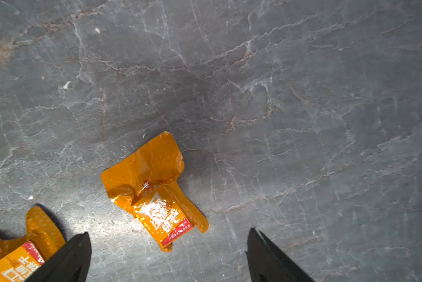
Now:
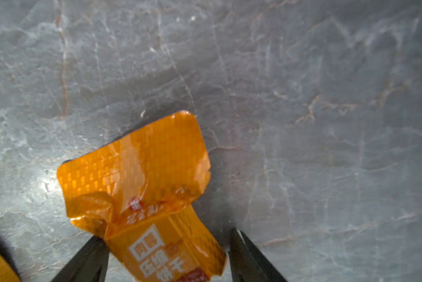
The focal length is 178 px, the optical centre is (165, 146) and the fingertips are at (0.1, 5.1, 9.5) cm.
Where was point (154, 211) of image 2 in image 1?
[156, 187]
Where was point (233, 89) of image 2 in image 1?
[189, 118]
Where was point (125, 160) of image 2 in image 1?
[138, 162]
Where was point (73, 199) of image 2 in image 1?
[111, 189]
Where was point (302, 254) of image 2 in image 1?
[253, 216]
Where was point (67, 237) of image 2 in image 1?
[101, 217]
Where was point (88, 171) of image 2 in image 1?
[118, 172]
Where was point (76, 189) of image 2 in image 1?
[112, 184]
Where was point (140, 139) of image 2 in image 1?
[145, 149]
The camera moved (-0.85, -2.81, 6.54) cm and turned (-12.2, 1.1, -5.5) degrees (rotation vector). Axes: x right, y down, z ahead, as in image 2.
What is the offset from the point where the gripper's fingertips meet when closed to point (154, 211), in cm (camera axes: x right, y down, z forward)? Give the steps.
Same point in image 1: (156, 187)
Lens distortion: small
Without the rotation = (156, 187) rotated by (12.2, -1.1, 5.5) degrees = (151, 147)
Disparity in y = 147 - 211 = -64 px
Pixels from centre = 147 - 146 = 1 px
Depth = (focal length × move down - pixels from centre × move ahead) / disparity = (178 × (-2.81) - 1 × 6.54) / (-64) = (-500.18 - 6.54) / (-64) = -506.72 / (-64) = 7.9 cm
Right of the camera ≈ -0.5 cm
Down from the camera ≈ 2.7 cm
From the fingertips = (right, down, depth) - fingertips = (-0.5, 2.7, 7.9) - (0.1, 5.1, 9.5) = (-0.6, -2.4, -1.6) cm
Between the fingers? no
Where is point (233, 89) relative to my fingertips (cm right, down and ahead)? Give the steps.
Same point in image 1: (189, 118)
Lens distortion: small
Without the rotation = (189, 118) rotated by (12.2, -1.1, 5.5) degrees = (191, 80)
Disparity in x = 191 - 233 = -42 px
Pixels from centre = 191 - 165 = 26 px
Depth = (focal length × move right - pixels from centre × move ahead) / disparity = (178 × (-0.85) - 26 × 6.54) / (-42) = (-151.3 - 170.04) / (-42) = -321.34 / (-42) = 7.7 cm
Right of the camera = (x - centre x) × depth / focal length = (233 - 165) × 7.7 / 178 = 2.9 cm
Down from the camera = (y - centre y) × depth / focal length = (89 - 146) × 7.7 / 178 = -2.5 cm
From the fingertips = (right, down, depth) - fingertips = (2.9, -2.5, 7.7) - (0.1, 5.1, 9.5) = (2.8, -7.6, -1.8) cm
Between the fingers? no
